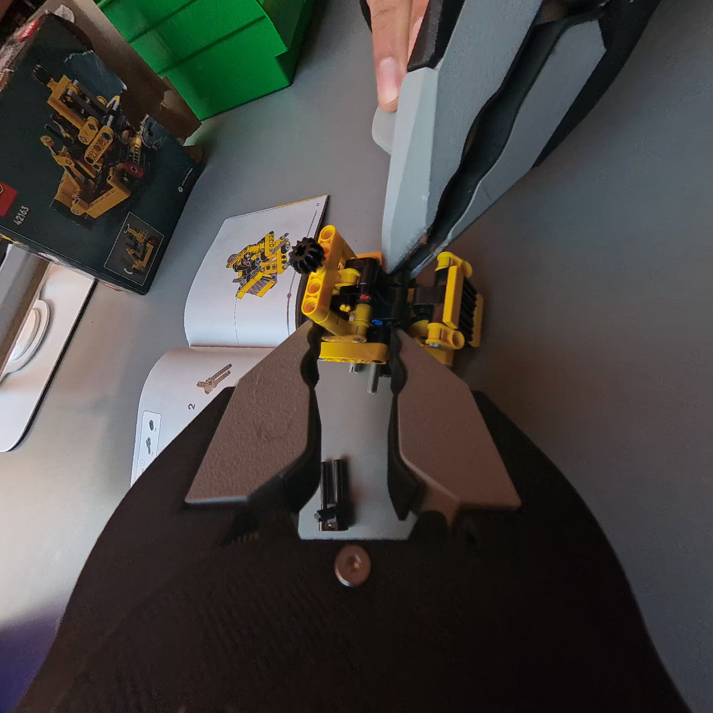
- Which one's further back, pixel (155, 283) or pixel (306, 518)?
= pixel (155, 283)
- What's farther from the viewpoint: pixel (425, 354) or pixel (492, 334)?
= pixel (492, 334)
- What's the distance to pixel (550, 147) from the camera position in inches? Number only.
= 4.7
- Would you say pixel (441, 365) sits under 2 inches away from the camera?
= no
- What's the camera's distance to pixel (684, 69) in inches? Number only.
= 5.7
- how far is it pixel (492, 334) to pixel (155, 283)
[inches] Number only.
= 11.4
